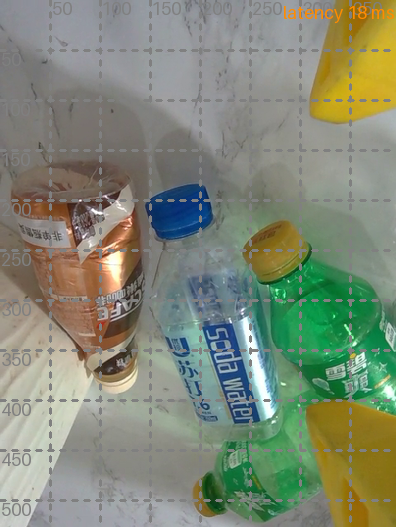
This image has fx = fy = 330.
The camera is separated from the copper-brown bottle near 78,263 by 15.4 centimeters.
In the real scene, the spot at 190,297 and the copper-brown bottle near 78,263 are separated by 5.7 centimeters, point to point.
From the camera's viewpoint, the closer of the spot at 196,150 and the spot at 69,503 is the spot at 196,150.
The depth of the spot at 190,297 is 16.6 centimeters.
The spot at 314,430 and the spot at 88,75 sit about 18.8 centimeters from each other.
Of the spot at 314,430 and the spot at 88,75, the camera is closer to the spot at 314,430.
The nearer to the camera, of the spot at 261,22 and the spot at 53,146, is the spot at 261,22.
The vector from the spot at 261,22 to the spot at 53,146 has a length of 12.9 centimeters.
